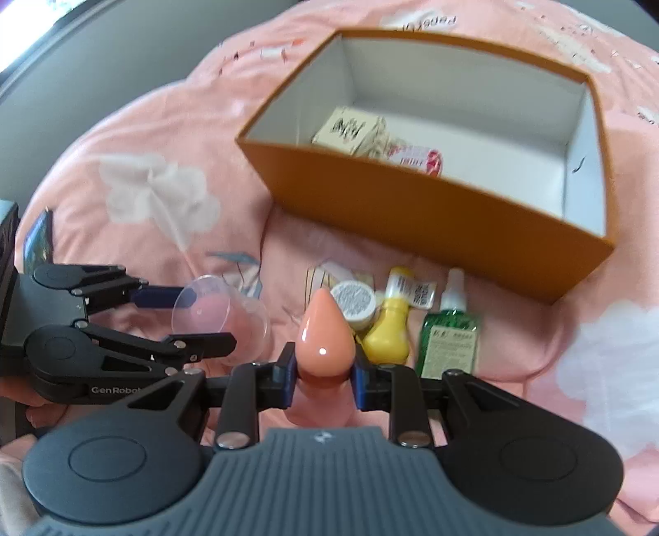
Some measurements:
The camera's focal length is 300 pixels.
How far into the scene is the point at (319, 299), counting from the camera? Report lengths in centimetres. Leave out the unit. 13.7
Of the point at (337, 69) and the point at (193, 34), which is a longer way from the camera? point at (193, 34)
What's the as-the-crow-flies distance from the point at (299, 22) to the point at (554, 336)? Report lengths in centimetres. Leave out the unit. 72.2
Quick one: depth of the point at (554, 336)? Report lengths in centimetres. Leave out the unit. 19.0
